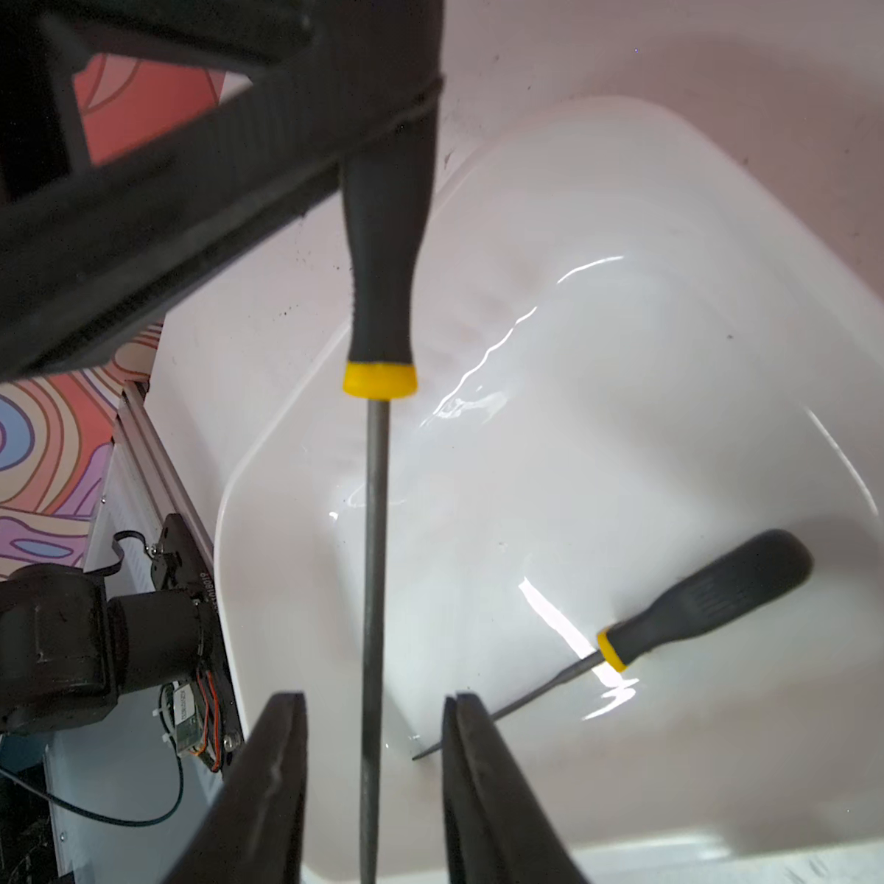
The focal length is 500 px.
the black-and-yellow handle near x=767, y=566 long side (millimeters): 66
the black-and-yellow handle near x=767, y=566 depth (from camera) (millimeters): 131
